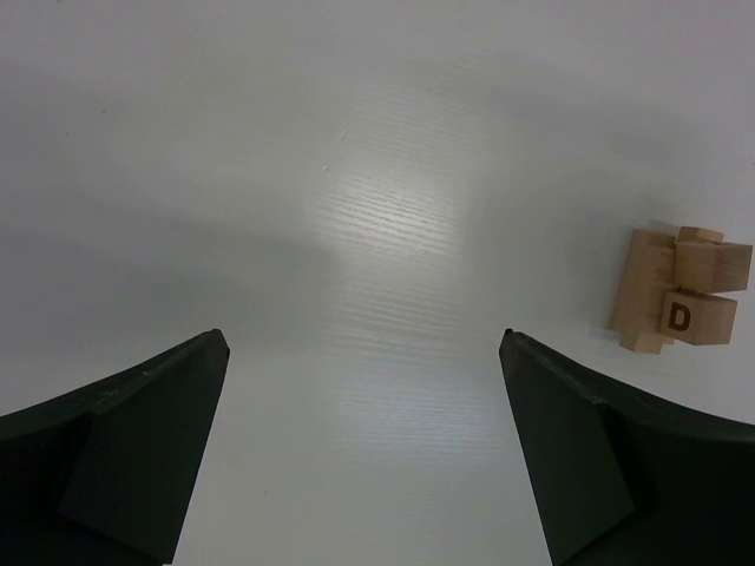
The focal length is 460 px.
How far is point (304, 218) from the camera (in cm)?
27.2
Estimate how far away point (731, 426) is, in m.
0.07
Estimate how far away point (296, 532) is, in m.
0.31
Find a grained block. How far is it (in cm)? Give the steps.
Pixel: (706, 265)
Endpoints: (711, 291), (714, 243)
Size in the image = √((714 − 711)² + (291 − 243)²) = 48 px
True size ≈ 3.0 cm
Distance from the camera = focal length × true size ÷ size in the image = 460 × 3.0 ÷ 48 = 28.8 cm
